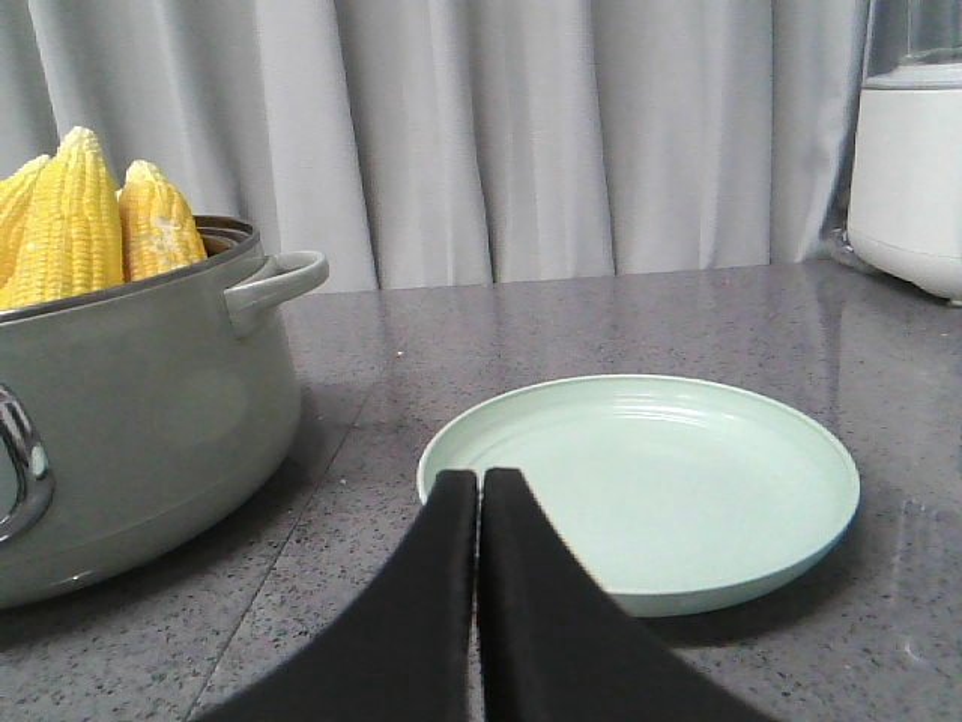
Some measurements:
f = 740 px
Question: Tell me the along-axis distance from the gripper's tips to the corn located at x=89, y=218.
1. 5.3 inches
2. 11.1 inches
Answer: 2

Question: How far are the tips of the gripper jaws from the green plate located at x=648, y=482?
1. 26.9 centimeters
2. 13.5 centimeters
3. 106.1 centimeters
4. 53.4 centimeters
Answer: 1

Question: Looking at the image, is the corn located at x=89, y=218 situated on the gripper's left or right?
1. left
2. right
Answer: 1

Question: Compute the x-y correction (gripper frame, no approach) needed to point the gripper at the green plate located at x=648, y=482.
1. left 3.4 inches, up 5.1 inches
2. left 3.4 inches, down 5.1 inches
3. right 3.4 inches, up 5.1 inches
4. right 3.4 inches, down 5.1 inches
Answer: 4

